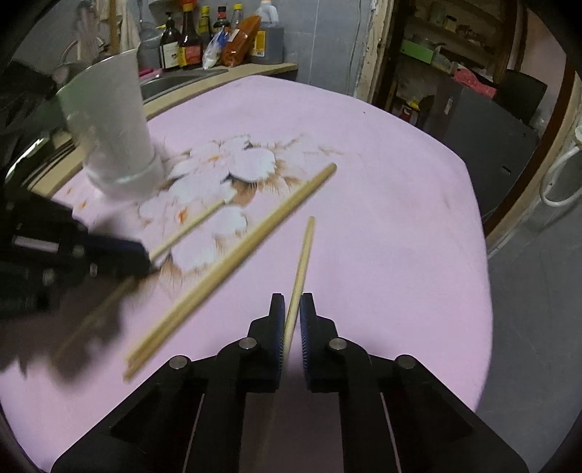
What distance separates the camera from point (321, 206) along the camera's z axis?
0.563 feet

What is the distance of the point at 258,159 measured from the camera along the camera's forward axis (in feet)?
0.656

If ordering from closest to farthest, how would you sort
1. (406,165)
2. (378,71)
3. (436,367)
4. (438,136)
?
1. (436,367)
2. (406,165)
3. (378,71)
4. (438,136)

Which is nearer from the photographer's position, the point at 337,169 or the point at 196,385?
the point at 196,385

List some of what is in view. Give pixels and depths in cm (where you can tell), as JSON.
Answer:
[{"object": "dark cabinet", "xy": [484, 120]}, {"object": "counter", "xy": [245, 72], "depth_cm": 45.0}]

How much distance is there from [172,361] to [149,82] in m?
0.865

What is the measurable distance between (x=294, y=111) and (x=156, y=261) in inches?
10.17

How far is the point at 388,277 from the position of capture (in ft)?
0.448

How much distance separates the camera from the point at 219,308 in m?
0.120

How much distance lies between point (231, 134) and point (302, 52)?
1.928ft

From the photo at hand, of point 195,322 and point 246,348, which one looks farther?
point 195,322

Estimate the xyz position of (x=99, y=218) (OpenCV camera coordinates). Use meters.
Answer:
(-0.172, -0.022, 0.149)

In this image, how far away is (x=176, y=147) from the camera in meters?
0.215

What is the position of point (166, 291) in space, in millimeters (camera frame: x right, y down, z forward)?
(-76, 30, 122)

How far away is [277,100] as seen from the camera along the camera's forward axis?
29.6cm

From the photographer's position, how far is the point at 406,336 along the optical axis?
0.112 metres

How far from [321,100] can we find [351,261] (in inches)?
11.41

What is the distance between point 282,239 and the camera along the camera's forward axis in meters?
0.151
